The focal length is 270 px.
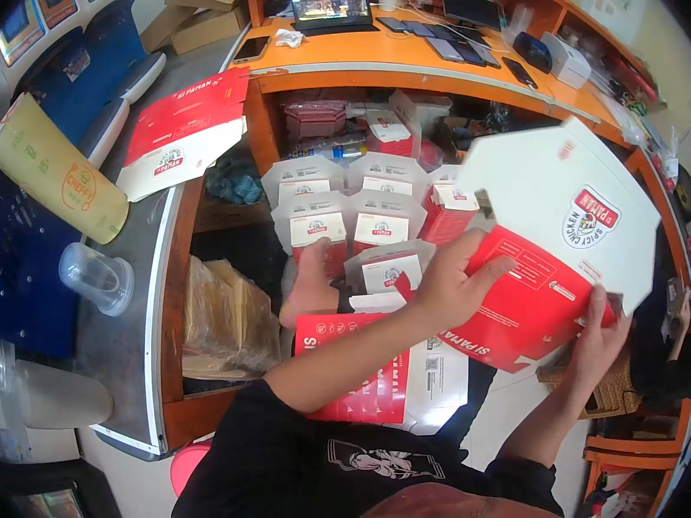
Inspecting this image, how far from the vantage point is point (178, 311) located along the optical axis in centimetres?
35.9

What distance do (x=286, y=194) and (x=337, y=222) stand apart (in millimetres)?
199

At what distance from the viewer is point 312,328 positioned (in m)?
0.43

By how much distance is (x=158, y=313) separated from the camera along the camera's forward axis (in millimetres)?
300

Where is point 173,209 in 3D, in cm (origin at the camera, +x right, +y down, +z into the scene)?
(-27.2, -7.9, 35.5)

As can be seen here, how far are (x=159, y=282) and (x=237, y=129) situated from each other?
0.915ft

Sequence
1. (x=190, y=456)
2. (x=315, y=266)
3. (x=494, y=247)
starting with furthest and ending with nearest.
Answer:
(x=315, y=266) → (x=190, y=456) → (x=494, y=247)

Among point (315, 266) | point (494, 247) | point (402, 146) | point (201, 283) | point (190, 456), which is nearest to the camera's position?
point (494, 247)

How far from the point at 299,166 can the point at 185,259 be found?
0.56 m

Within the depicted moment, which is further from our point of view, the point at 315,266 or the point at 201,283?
the point at 315,266

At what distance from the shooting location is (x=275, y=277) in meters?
1.06

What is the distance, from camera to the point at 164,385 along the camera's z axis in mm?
278

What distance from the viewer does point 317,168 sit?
85.7 centimetres

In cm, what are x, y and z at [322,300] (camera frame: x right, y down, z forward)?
(-5.0, 9.0, 57.0)

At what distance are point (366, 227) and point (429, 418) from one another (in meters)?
0.63

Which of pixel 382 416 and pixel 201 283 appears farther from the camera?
pixel 201 283

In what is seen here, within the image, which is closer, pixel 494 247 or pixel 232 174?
pixel 494 247

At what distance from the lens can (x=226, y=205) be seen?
97.5 centimetres

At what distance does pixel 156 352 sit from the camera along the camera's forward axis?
0.910 ft

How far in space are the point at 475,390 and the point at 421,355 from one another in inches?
5.69

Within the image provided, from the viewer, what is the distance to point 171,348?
0.32 meters

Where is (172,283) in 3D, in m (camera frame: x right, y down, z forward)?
(-0.265, 0.038, 0.345)

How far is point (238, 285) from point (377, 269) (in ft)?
1.32
